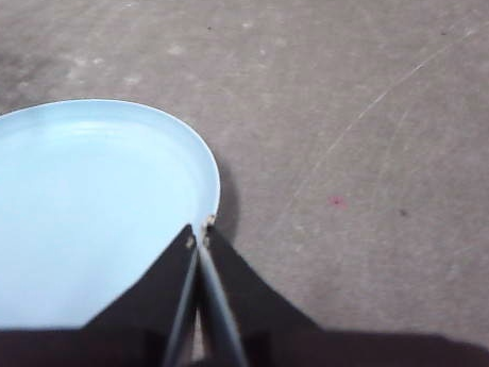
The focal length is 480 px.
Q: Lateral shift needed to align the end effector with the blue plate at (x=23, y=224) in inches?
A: left: 4.2
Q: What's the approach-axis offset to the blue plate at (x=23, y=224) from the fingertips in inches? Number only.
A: 5.5
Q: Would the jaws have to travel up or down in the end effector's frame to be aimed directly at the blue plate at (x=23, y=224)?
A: down
